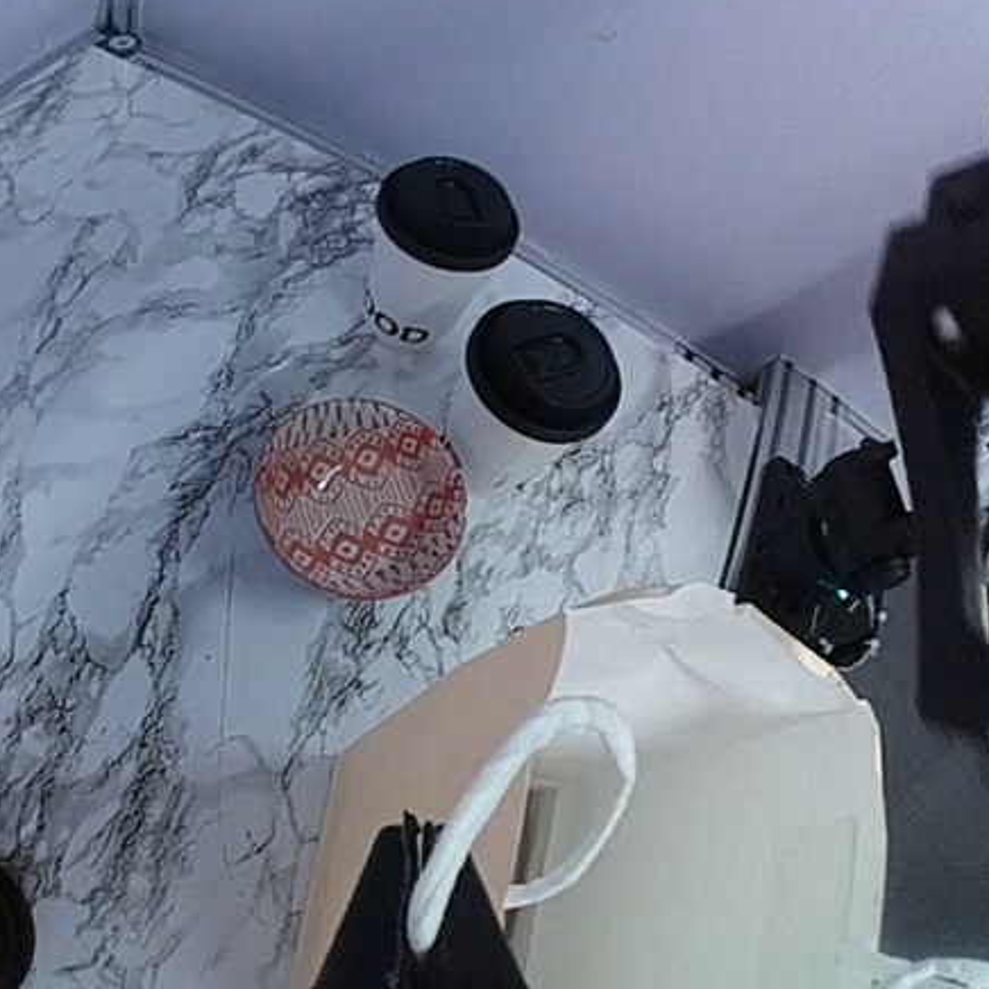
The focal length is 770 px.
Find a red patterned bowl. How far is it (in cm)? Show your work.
Location: (361, 484)
Endpoints: (359, 400), (359, 597)
Span in pixels = 597 − 400 = 197 px
Actual span ≈ 11.1 cm
Depth = focal length × actual span / span in pixels = 770 × 11.1 / 197 = 43.4 cm
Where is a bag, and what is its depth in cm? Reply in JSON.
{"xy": [423, 926], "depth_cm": 6.8}
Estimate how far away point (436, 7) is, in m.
0.540
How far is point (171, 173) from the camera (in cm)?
55.4
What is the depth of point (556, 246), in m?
0.669
